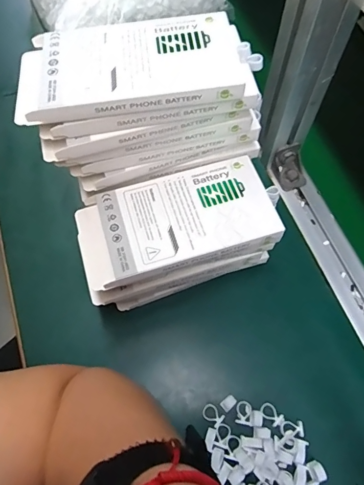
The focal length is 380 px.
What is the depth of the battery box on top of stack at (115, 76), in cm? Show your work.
Edges: (18, 83), (237, 52)
True size: about 15.2 cm
Size in the image = sqrt((237 - 18)^2 + (83 - 52)^2) = 221 px
Depth = focal length * true size / size in the image = 380 * 15.2 / 221 = 26.1 cm
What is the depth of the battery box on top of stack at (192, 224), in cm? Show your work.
Edges: (79, 248), (268, 199)
True size: about 15.6 cm
Size in the image = sqrt((268 - 79)^2 + (248 - 199)^2) = 195 px
Depth = focal length * true size / size in the image = 380 * 15.6 / 195 = 30.4 cm
